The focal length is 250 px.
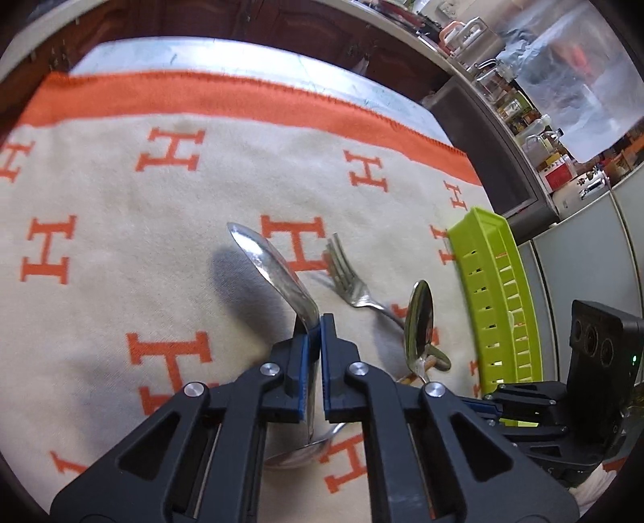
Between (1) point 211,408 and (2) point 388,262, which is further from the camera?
(2) point 388,262

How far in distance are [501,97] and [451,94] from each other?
0.260 meters

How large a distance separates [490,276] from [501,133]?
67.2 cm

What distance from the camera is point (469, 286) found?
226 mm

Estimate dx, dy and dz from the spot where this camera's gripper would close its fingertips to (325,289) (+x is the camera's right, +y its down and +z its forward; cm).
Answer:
(0.7, -1.2, 2.7)

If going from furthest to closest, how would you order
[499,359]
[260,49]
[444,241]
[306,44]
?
[306,44]
[260,49]
[444,241]
[499,359]

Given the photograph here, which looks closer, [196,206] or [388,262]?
[196,206]

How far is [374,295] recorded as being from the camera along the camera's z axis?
17.2 centimetres

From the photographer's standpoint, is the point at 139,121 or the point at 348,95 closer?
the point at 139,121

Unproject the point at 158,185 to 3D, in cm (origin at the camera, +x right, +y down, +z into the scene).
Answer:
(-10.1, -4.4, 13.3)

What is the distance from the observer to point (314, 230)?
172 mm

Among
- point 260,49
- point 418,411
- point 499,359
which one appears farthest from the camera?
point 260,49

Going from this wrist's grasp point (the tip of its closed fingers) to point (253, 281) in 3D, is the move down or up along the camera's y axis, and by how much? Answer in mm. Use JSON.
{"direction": "up", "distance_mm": 19}

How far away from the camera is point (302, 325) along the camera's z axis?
4.35 inches

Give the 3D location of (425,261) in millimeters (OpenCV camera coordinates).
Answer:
(101, 8, 213)

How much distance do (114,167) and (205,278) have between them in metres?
0.106

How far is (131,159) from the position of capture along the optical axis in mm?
128

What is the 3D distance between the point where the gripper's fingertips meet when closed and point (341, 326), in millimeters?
30

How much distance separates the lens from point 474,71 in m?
0.671

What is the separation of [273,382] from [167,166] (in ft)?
0.492

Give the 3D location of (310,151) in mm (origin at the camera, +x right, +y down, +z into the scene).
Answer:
(-4, -89, 203)

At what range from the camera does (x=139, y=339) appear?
0.098m

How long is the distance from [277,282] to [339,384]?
53mm

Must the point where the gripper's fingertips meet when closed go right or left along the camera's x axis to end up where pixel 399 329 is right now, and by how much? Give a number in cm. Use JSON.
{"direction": "right", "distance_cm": 6.2}

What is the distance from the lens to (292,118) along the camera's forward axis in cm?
21.1

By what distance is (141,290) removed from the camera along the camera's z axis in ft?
0.354

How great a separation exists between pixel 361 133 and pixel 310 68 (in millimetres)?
156
